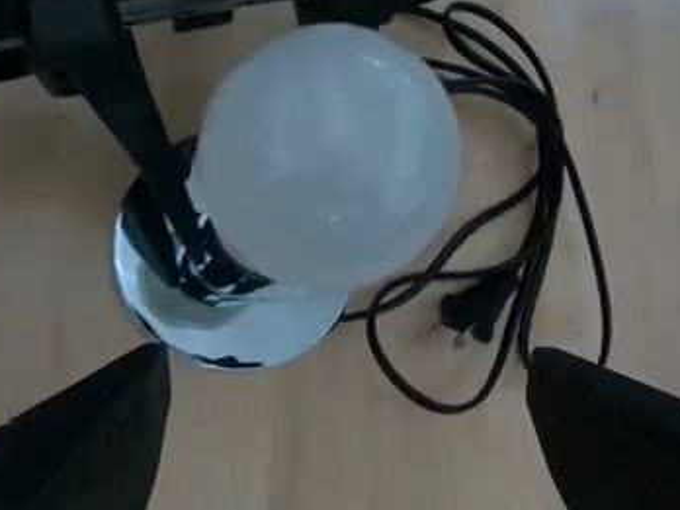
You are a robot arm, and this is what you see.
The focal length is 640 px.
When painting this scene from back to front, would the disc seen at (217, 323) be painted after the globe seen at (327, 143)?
no
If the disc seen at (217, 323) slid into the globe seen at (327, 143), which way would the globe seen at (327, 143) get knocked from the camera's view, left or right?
right
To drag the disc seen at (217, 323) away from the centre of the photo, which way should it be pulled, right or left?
left
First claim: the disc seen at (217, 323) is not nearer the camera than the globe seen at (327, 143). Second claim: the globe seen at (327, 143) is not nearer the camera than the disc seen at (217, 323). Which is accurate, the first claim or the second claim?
the first claim
